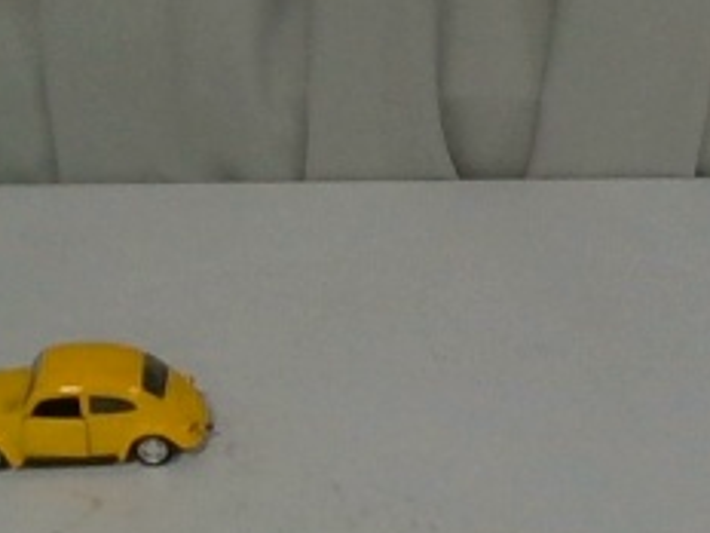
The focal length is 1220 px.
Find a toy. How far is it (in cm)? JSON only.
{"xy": [90, 402], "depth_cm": 44.5}
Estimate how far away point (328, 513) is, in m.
0.455
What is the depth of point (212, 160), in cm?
64.5
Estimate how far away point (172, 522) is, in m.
0.452
